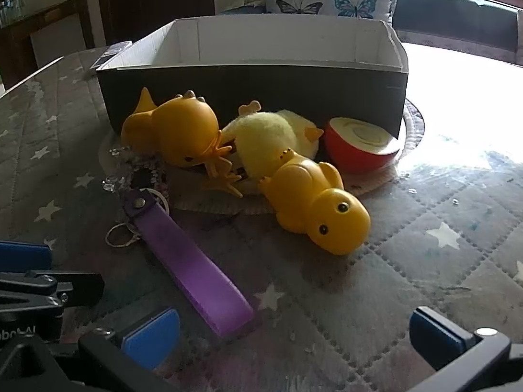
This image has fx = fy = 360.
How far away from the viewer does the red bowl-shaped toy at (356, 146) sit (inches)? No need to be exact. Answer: The depth is 9 in.
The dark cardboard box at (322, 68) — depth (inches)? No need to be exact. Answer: 10 in from the camera.
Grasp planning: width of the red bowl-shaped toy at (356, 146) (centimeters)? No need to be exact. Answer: Just about 5 cm.
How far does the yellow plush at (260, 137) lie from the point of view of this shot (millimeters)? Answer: About 216 mm.
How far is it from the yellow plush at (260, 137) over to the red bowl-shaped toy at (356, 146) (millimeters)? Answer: ~68 mm
